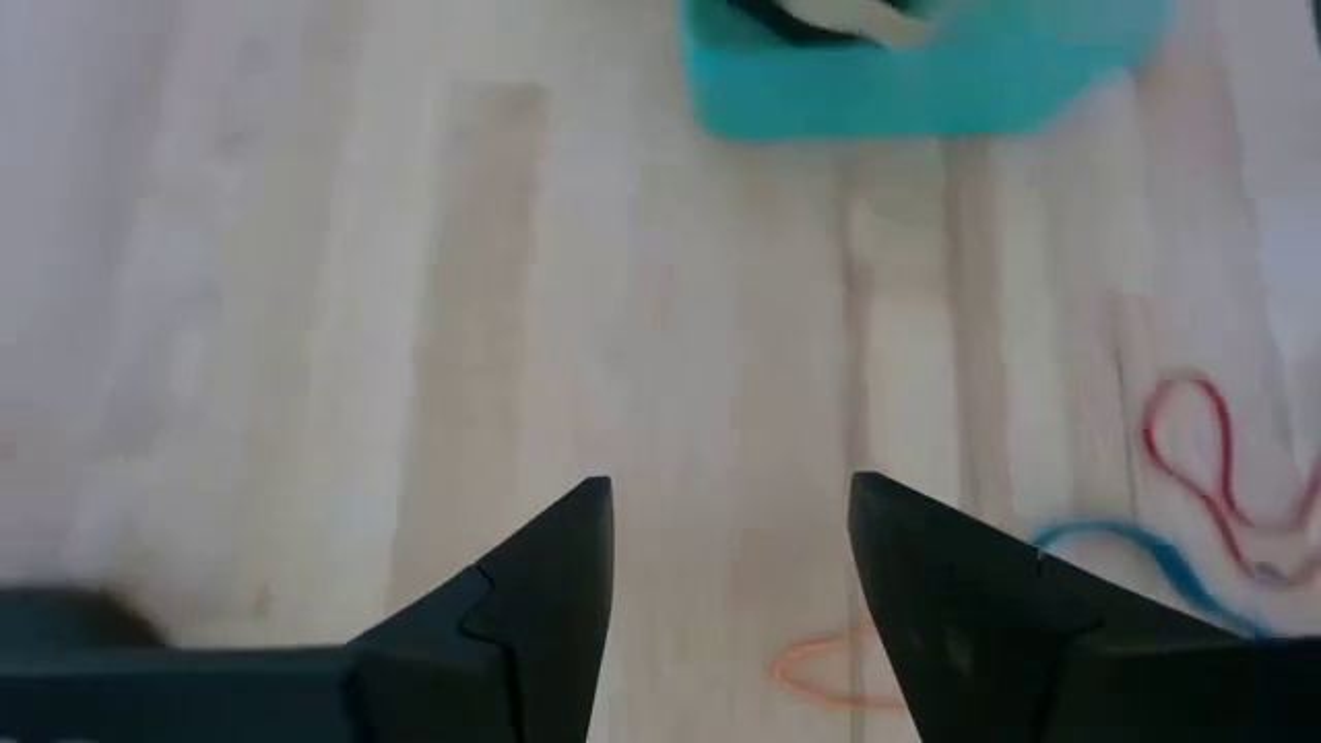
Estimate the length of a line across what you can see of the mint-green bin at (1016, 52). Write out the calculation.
Physical size ≈ 16.5 cm
Edges: (688, 70), (1113, 70)
Apparent size = 1113 - 688 = 425 px
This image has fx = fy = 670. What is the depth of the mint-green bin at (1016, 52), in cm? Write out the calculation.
Distance from the camera = focal length * physical size / apparent size = 670 * 16.5 / 425 = 26.0 cm
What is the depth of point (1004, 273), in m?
0.295
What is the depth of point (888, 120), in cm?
29.4
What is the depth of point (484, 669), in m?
0.053
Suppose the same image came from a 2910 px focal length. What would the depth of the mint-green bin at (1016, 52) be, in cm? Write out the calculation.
Distance from the camera = focal length * physical size / apparent size = 2910 * 16.5 / 425 = 113.0 cm
